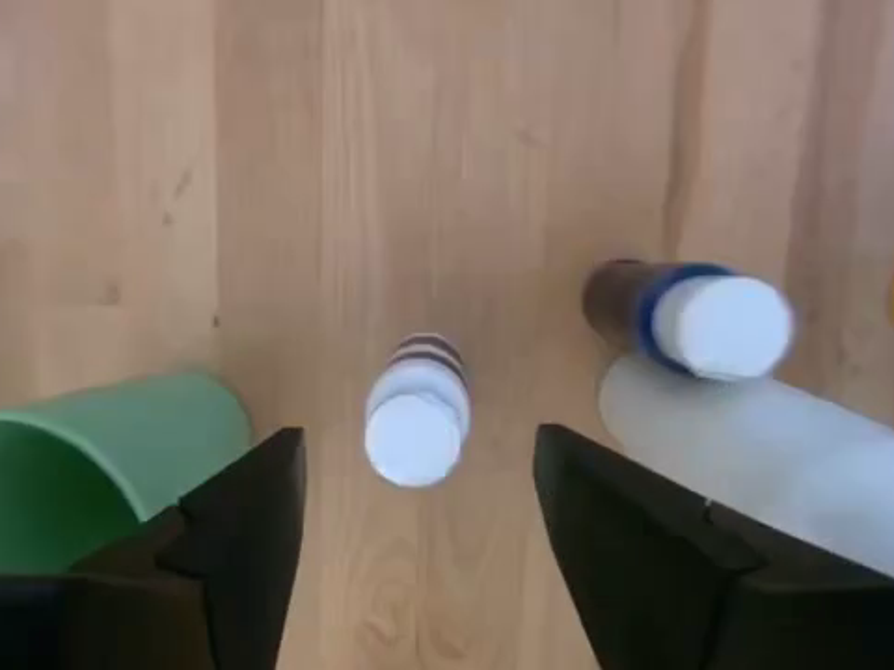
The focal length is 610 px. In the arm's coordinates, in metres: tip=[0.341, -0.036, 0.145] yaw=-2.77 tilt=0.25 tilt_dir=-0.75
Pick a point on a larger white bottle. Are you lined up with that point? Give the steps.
Larger white bottle: pixel (837, 481)
Going straight down, the gripper lands at: (421, 380)
Offset right in the picture ≈ 0.088 m
Offset up in the picture ≈ -0.013 m
Picture right, in the arm's axes = (cos(yaw), sin(yaw)) = (cos(-2.77), sin(-2.77)) = (-0.932, -0.363)
Picture up, in the arm's axes = (-sin(yaw), cos(yaw)) = (0.363, -0.932)
Move = offset right × picture right + offset up × picture up = 0.088 × (-0.932, -0.363) + (-0.013) × (0.363, -0.932) = (-0.087, -0.020) m
Target = tip + move = (0.341, -0.036) + (-0.087, -0.020) = (0.254, -0.056) m
Distance to move = √((-0.087)² + (-0.020)²) = 0.089 m
Lined up (within 0.02 m)? 0.089 ≥ 0.02, so no
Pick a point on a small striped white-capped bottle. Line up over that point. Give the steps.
Small striped white-capped bottle: pixel (419, 402)
Going straight down, the gripper lands at: (421, 380)
Offset right in the picture ≈ -0.001 m
Offset up in the picture ≈ -0.004 m
Picture right, in the arm's axes = (cos(yaw), sin(yaw)) = (cos(-2.77), sin(-2.77)) = (-0.932, -0.363)
Picture up, in the arm's axes = (-sin(yaw), cos(yaw)) = (0.363, -0.932)
Move = offset right × picture right + offset up × picture up = -0.001 × (-0.932, -0.363) + (-0.004) × (0.363, -0.932) = (-0.001, 0.004) m
Target = tip + move = (0.341, -0.036) + (-0.001, 0.004) = (0.340, -0.032) m
Distance to move = √((-0.001)² + 0.004²) = 0.004 m
Already lined up (within 0.02 m)? 0.004 < 0.02, so yes
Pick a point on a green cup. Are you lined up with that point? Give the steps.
Green cup: pixel (34, 481)
Going straight down, the gripper lands at: (421, 380)
Offset right in the picture ≈ -0.132 m
Offset up in the picture ≈ -0.040 m
Picture right, in the arm's axes = (cos(yaw), sin(yaw)) = (cos(-2.77), sin(-2.77)) = (-0.932, -0.363)
Picture up, in the arm's axes = (-sin(yaw), cos(yaw)) = (0.363, -0.932)
Move = offset right × picture right + offset up × picture up = -0.132 × (-0.932, -0.363) + (-0.040) × (0.363, -0.932) = (0.109, 0.085) m
Target = tip + move = (0.341, -0.036) + (0.109, 0.085) = (0.450, 0.049) m
Distance to move = √(0.109² + 0.085²) = 0.138 m
Lined up (within 0.02 m)? 0.138 ≥ 0.02, so no
